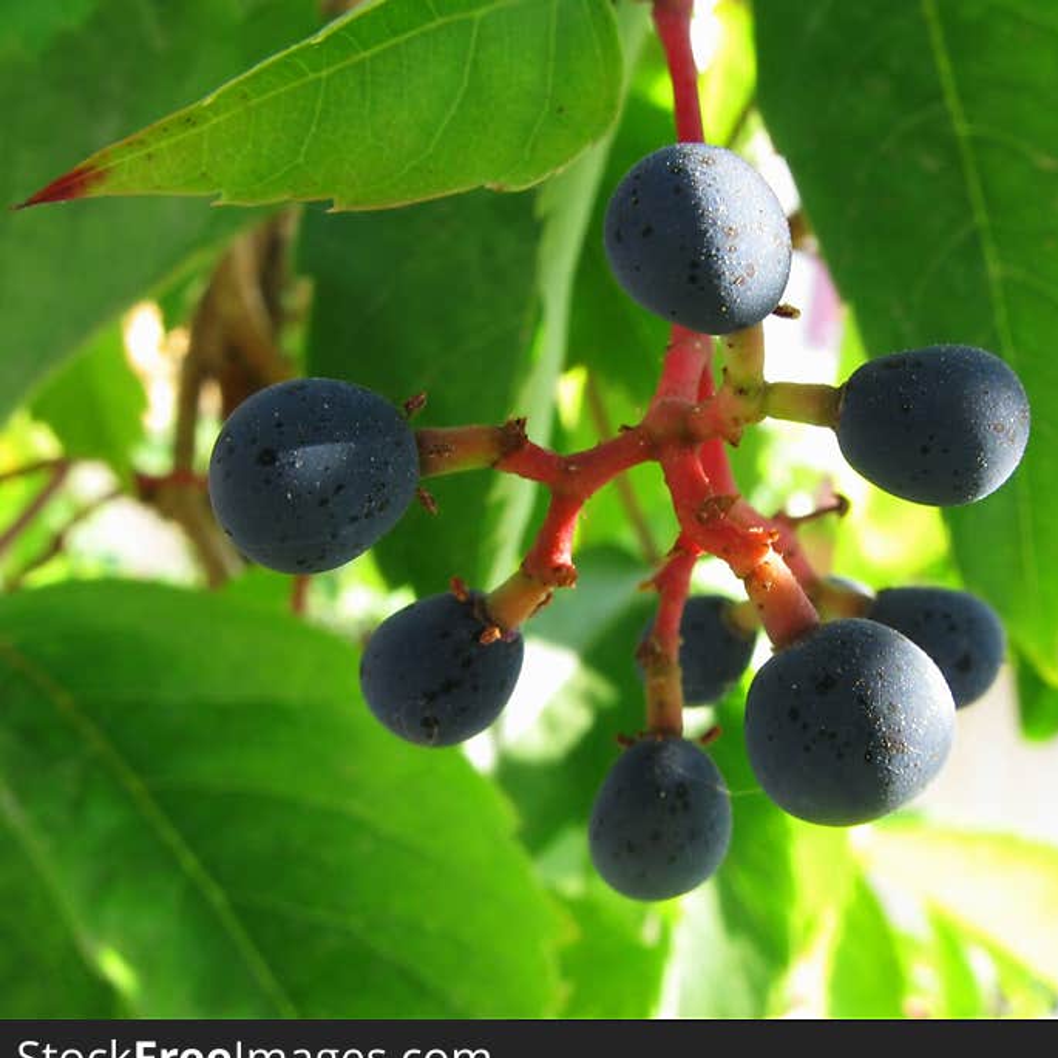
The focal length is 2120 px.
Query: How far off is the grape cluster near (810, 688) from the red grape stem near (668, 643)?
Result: 11 mm.
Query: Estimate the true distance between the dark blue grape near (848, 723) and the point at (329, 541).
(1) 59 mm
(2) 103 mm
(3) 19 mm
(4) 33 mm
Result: 3
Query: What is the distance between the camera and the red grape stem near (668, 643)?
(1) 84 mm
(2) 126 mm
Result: 1
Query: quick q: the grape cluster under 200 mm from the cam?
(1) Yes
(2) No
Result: 1
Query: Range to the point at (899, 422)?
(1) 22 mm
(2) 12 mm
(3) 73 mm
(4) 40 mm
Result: 3
